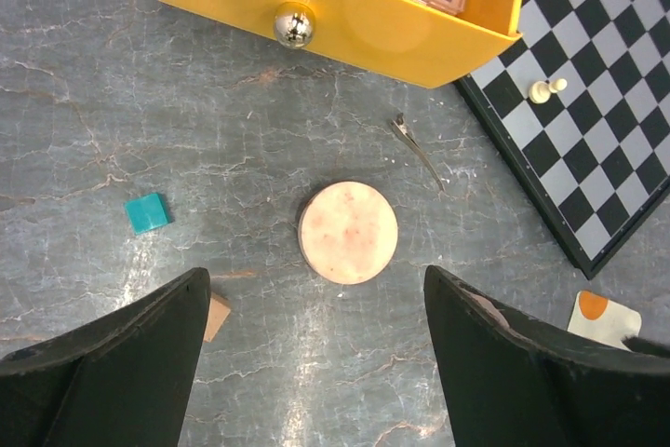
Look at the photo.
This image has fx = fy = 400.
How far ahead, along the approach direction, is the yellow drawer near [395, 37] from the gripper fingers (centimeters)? 13.1 centimeters
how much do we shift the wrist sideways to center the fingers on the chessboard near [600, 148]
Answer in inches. right: 11.6 inches
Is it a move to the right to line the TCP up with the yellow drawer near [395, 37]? yes
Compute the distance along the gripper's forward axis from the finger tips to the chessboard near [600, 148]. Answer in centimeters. 24.3 centimeters
